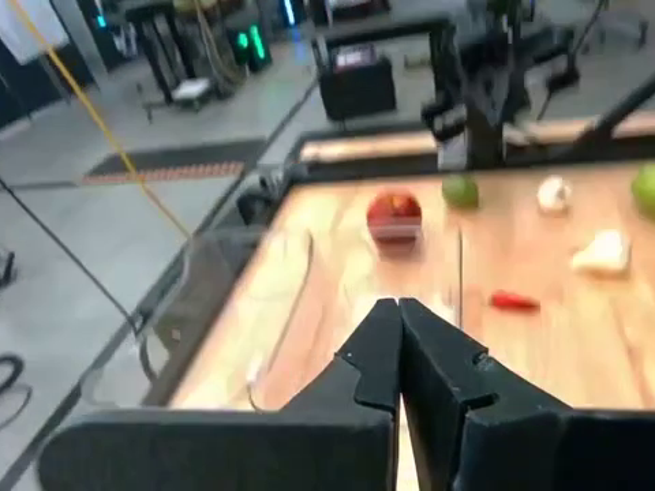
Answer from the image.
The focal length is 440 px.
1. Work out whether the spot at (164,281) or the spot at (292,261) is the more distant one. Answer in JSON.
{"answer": "spot at (164,281)"}
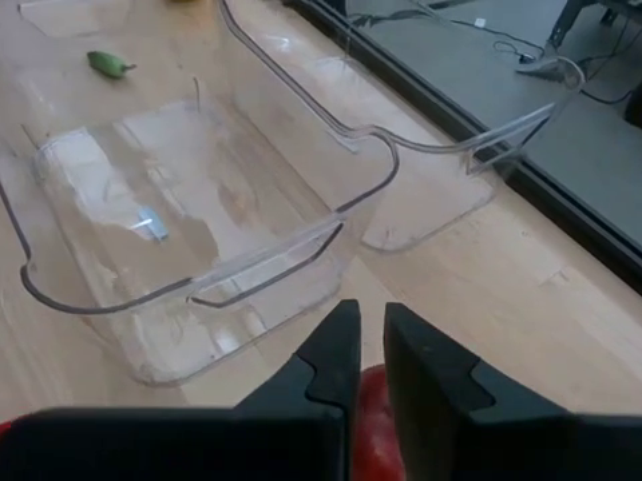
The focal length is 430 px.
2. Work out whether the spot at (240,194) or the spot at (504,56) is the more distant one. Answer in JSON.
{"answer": "spot at (504,56)"}
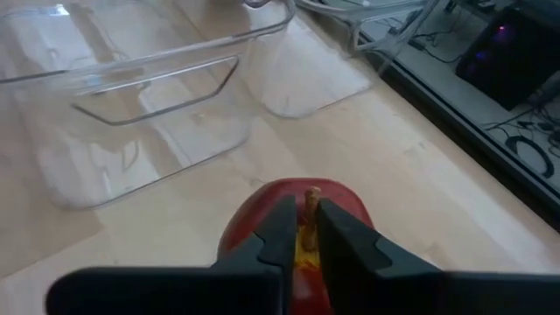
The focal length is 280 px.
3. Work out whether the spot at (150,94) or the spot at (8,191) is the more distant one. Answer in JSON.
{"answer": "spot at (150,94)"}
